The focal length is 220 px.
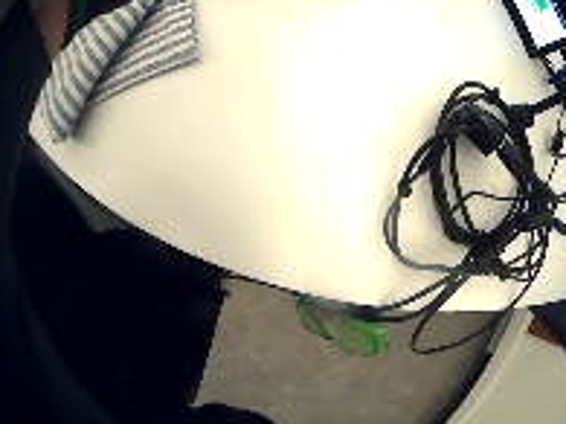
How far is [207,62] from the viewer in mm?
160

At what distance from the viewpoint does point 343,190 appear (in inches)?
6.47

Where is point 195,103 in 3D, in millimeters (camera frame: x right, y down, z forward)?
(-77, -84, 168)

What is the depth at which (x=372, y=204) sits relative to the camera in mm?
164

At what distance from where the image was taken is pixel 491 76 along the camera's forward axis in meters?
0.134

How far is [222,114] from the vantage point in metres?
0.166

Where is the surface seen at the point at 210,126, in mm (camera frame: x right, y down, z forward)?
(-61, -65, 169)

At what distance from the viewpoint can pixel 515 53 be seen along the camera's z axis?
4.82 inches

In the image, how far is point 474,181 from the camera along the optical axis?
0.168 metres

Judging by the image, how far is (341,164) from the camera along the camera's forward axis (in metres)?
0.159

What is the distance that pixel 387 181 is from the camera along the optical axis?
0.160 metres
